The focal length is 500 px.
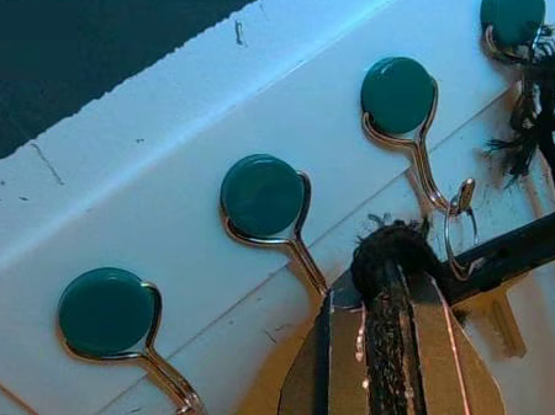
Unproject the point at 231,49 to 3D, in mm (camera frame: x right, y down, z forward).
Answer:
(-11, -36, 117)

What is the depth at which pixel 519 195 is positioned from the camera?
0.497 ft

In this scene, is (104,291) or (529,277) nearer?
(104,291)

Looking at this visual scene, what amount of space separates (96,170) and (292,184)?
44mm

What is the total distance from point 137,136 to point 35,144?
0.067ft

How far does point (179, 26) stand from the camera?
0.371ft

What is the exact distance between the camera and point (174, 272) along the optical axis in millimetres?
122

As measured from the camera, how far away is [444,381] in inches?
2.79

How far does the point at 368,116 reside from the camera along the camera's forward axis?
0.13 meters

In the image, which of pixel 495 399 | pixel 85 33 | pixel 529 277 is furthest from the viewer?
pixel 529 277

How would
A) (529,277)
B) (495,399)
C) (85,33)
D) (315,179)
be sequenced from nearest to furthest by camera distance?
(495,399) < (85,33) < (315,179) < (529,277)

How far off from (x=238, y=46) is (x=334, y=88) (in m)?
0.03

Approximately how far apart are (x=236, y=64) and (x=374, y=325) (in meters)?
0.07

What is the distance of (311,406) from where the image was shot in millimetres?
70

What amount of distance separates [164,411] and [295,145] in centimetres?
7.6

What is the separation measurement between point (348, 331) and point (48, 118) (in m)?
0.08

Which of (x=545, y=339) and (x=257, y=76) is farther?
(x=545, y=339)

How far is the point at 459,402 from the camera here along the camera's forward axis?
2.67 inches

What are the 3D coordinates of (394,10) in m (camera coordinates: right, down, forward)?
(0.030, -0.050, 0.126)

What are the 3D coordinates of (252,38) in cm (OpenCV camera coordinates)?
(-0.6, -3.9, 11.8)

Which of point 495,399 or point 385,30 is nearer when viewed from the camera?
point 495,399

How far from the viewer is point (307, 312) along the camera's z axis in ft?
0.45

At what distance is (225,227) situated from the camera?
122 mm
